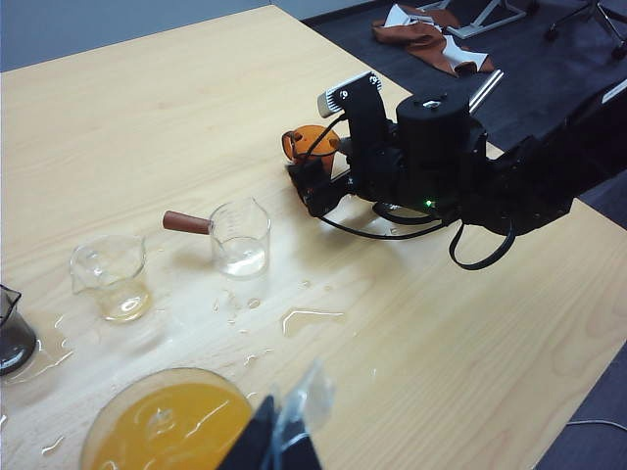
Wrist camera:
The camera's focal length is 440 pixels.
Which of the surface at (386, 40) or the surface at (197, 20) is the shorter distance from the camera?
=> surface at (197, 20)
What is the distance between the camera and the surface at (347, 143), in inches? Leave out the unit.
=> 20
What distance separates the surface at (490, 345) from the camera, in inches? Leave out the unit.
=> 17
